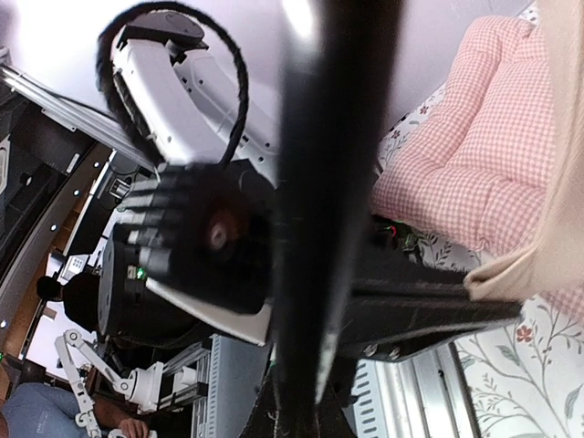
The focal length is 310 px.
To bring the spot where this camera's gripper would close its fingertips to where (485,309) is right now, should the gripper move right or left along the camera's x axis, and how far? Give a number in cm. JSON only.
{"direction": "right", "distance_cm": 6.4}

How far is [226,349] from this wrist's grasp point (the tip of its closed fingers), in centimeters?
56.1

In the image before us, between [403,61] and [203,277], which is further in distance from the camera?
[403,61]

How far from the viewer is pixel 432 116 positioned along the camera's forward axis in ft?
1.168

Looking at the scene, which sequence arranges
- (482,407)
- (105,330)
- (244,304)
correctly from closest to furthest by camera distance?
1. (244,304)
2. (105,330)
3. (482,407)

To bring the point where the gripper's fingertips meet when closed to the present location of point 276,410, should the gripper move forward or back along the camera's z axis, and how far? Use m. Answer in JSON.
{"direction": "back", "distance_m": 0.028}

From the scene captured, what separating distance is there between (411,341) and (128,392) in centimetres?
87.2

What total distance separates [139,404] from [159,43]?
2.842 ft

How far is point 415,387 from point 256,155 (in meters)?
0.299

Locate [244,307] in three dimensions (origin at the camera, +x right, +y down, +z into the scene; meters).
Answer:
(-0.016, 0.029, 0.096)

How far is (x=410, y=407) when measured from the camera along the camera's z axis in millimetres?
255

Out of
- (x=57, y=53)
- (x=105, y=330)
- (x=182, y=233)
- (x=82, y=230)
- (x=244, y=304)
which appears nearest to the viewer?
(x=182, y=233)

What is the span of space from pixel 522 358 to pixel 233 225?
0.263m

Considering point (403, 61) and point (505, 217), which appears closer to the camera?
point (505, 217)

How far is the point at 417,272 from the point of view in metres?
0.105

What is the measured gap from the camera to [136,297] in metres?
0.142

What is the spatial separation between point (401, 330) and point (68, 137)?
0.804m

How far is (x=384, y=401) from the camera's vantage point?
281mm

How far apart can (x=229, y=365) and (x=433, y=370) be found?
42.1cm

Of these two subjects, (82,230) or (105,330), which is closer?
(105,330)

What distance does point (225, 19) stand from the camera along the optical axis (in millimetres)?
435

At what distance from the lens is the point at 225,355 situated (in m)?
0.583

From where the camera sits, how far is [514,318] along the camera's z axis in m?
0.085

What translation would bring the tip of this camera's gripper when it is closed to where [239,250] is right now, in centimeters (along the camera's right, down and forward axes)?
(-1.8, -4.2, 0.1)

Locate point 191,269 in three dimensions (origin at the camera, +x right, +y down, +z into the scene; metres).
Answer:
(-0.027, 0.014, 0.077)

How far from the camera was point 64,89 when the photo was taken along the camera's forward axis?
455mm

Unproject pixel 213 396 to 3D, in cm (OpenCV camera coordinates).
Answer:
(-16.3, 36.2, 54.4)
